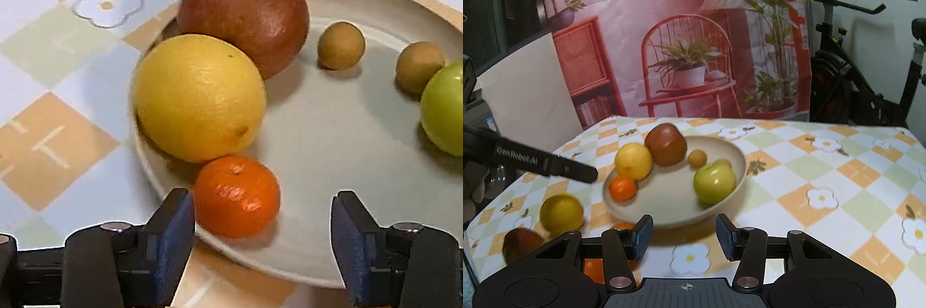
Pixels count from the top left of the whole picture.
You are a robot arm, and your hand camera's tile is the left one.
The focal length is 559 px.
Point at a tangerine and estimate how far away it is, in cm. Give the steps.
Location: (236, 195)
Endpoints: (232, 154), (240, 240)
Apparent size = sqrt((240 - 232)^2 + (240 - 154)^2) = 86 px
Real size ≈ 3.6 cm
Distance from the camera = focal length * real size / apparent size = 559 * 3.6 / 86 = 23.4 cm
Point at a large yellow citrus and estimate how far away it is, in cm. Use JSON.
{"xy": [201, 98], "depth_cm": 22.7}
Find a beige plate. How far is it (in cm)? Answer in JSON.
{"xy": [346, 150], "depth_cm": 27.2}
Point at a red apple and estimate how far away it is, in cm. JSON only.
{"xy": [246, 12], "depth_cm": 26.0}
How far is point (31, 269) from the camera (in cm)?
9.1
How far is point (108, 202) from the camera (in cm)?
24.4
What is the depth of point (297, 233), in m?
0.238
